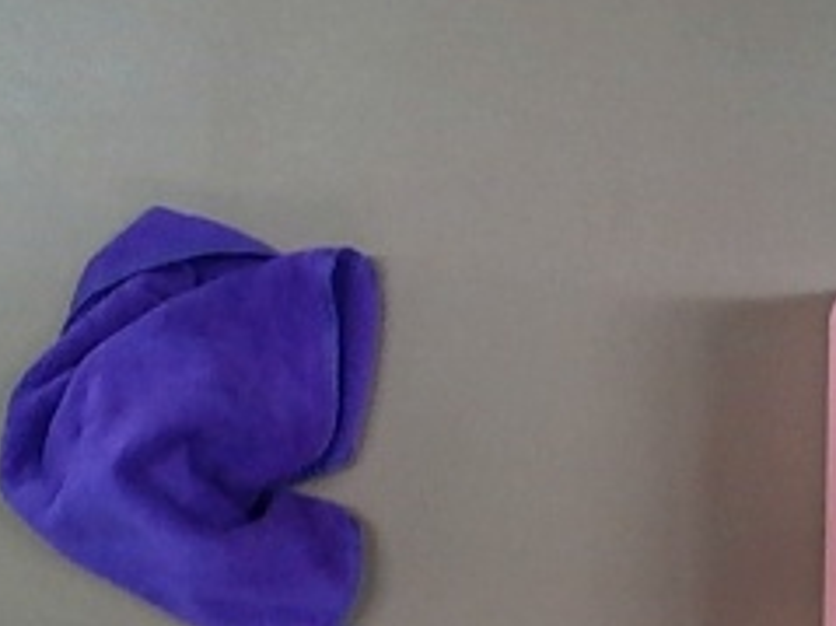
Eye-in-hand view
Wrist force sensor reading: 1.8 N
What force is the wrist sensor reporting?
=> The wrist sensor is reporting a force of 1.8 N.
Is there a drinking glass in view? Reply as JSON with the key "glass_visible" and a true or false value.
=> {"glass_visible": false}
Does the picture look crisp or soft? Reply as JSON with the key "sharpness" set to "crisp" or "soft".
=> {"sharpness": "soft"}
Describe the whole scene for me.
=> A crumpled purple-blue cloth lies on the left side of a plain greyish surface. At the right edge, a sliver of something pink is visible, with a shadow beside it. The rest of the surface is empty.
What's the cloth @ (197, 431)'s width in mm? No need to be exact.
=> 136 millimetres
